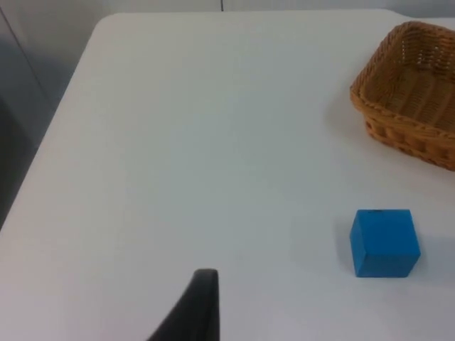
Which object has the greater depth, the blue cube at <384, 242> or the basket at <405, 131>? the basket
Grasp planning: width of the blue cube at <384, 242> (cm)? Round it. 7cm
